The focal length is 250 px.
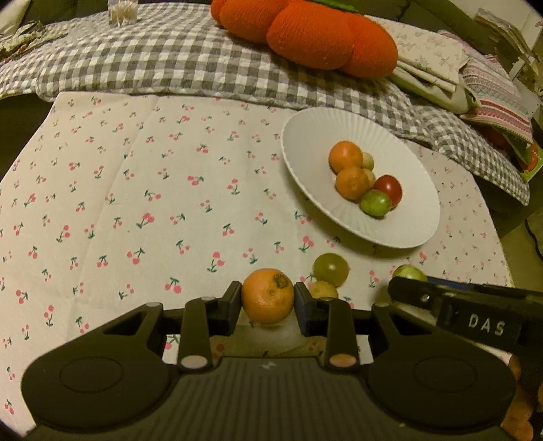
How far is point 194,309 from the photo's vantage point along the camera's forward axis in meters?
0.09

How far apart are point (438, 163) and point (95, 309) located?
0.54m

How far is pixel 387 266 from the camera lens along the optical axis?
0.25 meters

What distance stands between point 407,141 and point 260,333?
1.266 ft

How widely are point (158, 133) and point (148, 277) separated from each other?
182 mm

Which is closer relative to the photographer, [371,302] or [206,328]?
[206,328]

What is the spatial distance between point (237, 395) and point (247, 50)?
16.81 inches

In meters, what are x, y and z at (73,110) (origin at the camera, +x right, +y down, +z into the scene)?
(-0.292, -0.176, 0.265)

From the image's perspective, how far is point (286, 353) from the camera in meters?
0.18

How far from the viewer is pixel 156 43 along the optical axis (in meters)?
0.29

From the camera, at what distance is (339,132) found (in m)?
0.32

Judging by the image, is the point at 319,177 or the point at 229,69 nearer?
the point at 319,177

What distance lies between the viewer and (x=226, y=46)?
321 mm

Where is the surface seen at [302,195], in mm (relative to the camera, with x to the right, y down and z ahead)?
(38, -35, 272)

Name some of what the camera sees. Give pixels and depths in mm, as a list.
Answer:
- cherry cloth (135, 203): 222 mm
- orange mandarin (267, 296): 138 mm
- orange pumpkin cushion (305, 30): 274 mm
- grey checked blanket (169, 61): 295 mm

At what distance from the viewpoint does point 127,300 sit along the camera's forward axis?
0.576 ft

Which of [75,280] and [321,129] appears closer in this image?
[75,280]

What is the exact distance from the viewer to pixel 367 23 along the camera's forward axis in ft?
1.01
